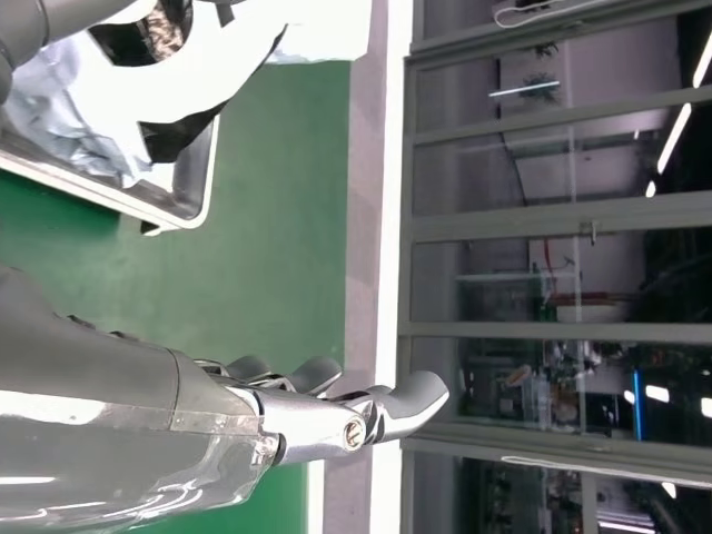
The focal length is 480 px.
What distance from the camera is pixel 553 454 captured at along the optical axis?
219.4cm

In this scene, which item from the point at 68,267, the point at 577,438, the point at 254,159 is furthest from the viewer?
the point at 577,438

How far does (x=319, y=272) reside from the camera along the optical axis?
618 mm

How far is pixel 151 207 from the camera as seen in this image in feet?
0.871

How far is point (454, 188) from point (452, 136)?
27.4 centimetres

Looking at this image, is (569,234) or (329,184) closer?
(329,184)

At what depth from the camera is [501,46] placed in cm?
253.0

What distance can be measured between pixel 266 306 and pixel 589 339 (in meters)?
2.081

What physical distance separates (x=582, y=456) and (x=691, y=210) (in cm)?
114.8

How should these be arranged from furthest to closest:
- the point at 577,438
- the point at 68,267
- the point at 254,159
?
the point at 577,438 > the point at 254,159 > the point at 68,267

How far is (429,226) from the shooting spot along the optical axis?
2608 mm

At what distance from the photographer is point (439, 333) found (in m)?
2.498

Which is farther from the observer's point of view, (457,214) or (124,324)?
(457,214)

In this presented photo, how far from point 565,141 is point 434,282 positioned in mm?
973

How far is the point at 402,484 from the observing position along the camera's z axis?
2.481 meters

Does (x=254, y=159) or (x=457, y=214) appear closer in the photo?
(x=254, y=159)

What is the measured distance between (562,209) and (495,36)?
95.4 centimetres

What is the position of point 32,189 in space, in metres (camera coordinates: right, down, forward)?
(-0.206, -0.049, 0.289)

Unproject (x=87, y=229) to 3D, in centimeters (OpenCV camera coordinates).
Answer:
(-19.0, -2.6, 32.4)

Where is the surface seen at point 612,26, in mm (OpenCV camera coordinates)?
(1184, -1118, 2320)

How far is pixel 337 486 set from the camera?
2088 mm

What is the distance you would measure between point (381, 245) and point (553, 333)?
2.978 ft

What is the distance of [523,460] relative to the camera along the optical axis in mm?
2212
